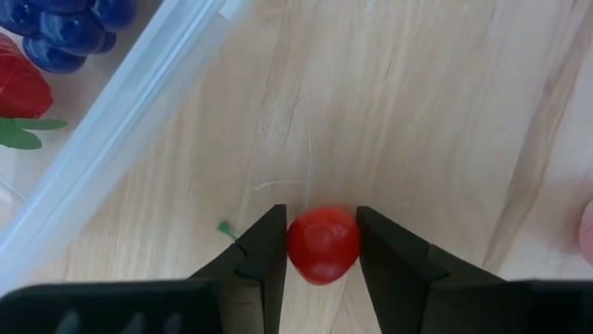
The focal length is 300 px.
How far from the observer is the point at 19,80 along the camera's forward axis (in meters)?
0.096

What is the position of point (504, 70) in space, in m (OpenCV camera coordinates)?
(0.071, -0.034, 0.102)

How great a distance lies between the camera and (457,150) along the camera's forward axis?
106mm

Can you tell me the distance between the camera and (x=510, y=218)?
4.21 inches

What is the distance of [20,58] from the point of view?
0.317 feet

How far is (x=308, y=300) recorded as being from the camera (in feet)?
0.384

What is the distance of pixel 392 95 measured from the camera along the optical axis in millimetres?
106

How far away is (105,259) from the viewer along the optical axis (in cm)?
12.3

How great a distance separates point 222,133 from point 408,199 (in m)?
0.073

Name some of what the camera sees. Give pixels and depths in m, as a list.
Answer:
- strawberry [19,91]: 0.097 m

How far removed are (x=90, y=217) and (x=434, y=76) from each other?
14.4cm

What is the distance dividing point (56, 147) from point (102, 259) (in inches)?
1.91

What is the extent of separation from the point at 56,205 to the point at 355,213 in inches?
4.57

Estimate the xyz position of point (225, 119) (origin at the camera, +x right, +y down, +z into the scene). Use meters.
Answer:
(-0.027, -0.019, 0.112)

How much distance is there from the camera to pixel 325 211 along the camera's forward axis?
0.332ft
